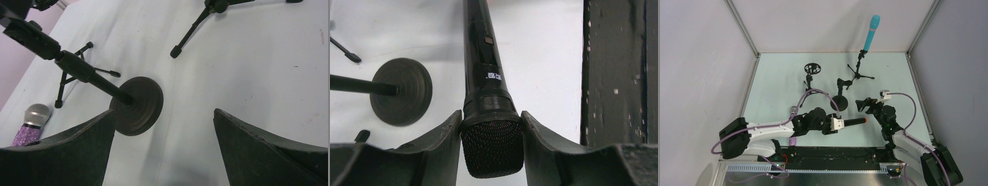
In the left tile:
Check: the purple glitter microphone at x=32, y=119 lies to the left of the end effector? Answer yes or no. Answer: Yes
Would the hand remain short of the purple glitter microphone at x=32, y=119 following a 60 mm forward move along its axis? Answer yes or no. Answer: Yes
